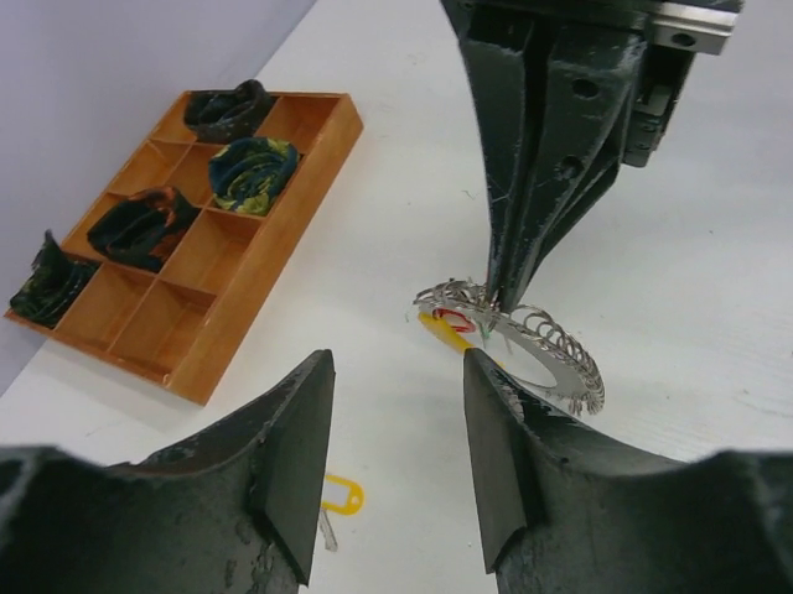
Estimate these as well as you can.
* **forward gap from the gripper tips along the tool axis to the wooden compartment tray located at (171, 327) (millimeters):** 199
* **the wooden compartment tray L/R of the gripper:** left
